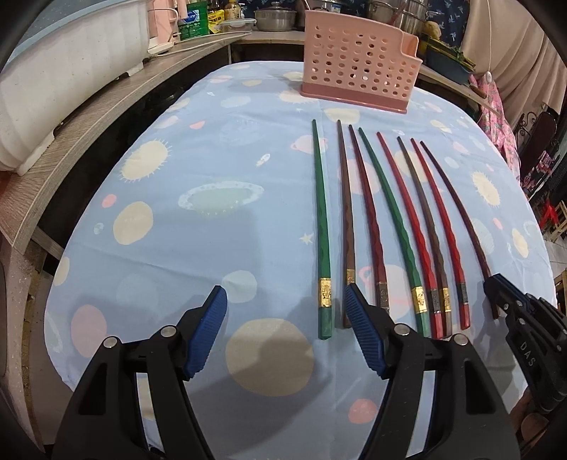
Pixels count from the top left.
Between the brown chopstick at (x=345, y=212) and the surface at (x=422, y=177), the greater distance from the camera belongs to the surface at (x=422, y=177).
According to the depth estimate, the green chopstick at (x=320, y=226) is 7 inches from the camera.
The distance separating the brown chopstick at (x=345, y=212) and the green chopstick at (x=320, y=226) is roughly 1 inch.
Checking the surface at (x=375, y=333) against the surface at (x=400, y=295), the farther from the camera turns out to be the surface at (x=400, y=295).
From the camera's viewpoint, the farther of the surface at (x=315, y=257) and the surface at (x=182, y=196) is the surface at (x=182, y=196).
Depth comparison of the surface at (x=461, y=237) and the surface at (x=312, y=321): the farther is the surface at (x=461, y=237).
